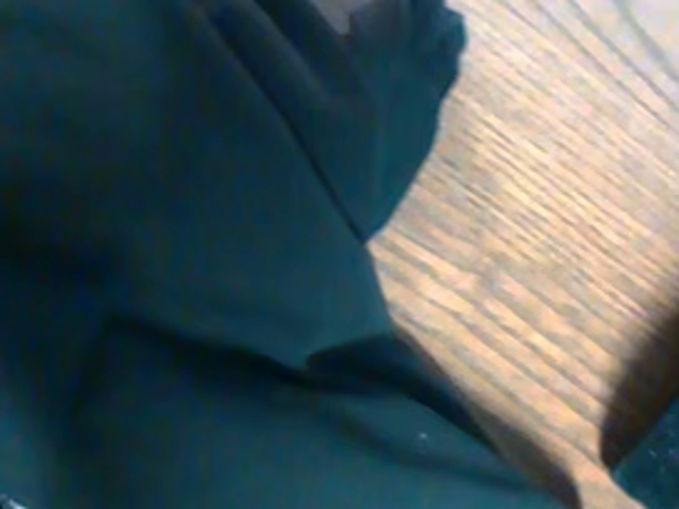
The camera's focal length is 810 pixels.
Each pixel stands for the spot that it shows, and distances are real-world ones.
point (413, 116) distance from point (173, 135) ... 5 inches
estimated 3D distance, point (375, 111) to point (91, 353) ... 5 inches
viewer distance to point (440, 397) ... 12 inches
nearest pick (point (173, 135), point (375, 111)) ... Point (173, 135)
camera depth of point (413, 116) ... 12 inches
